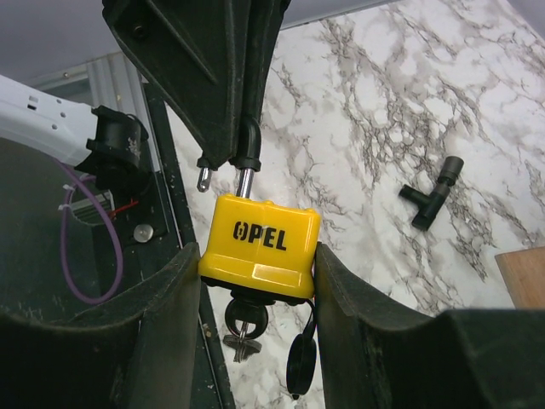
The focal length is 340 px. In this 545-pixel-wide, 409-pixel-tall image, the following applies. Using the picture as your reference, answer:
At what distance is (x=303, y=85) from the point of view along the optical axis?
601mm

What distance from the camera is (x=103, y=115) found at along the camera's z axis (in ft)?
1.339

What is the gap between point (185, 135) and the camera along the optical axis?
57.1cm

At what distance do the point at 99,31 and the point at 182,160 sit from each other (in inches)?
11.51

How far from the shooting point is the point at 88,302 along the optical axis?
0.466 meters

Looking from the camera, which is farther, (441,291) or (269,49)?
(441,291)

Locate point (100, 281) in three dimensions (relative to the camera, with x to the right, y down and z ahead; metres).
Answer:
(-0.253, 0.109, 0.483)

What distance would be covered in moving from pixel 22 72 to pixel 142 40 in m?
0.635

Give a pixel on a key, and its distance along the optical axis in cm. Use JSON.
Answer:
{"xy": [243, 324], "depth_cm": 13.6}

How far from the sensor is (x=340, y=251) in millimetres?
490

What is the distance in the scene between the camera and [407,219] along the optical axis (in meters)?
0.504

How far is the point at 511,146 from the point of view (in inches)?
21.43

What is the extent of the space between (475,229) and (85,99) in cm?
69.5

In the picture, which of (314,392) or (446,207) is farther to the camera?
(446,207)

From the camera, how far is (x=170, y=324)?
86mm

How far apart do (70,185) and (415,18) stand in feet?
2.322

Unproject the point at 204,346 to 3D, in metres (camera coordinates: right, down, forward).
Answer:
(-0.095, 0.189, 0.451)

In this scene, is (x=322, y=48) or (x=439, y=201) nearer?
(x=439, y=201)
